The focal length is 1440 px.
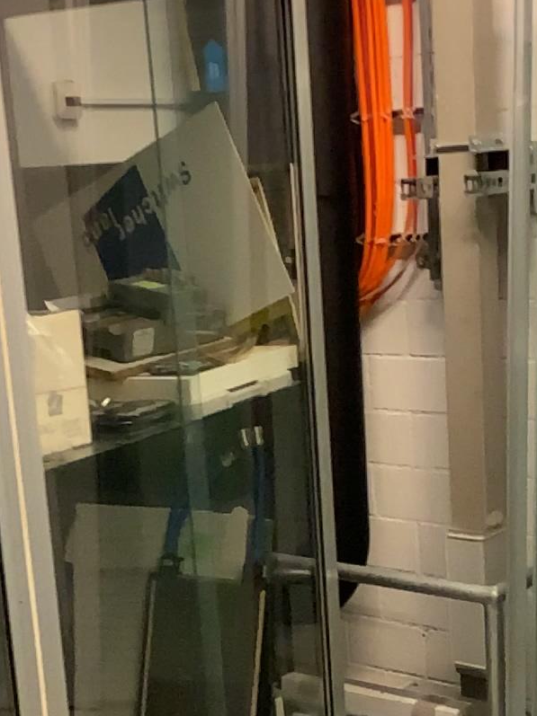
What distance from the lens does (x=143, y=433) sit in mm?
3147

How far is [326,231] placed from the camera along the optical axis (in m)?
3.64

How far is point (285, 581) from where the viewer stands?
128 inches

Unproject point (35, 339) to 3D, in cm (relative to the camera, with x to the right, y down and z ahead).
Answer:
(-41, -3, 253)

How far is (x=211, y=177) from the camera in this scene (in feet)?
9.22

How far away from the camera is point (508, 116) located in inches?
132

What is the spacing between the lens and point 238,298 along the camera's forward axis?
9.49ft

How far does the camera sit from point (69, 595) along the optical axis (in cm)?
329

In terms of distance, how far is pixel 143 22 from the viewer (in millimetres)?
2902

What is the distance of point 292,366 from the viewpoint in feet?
9.96
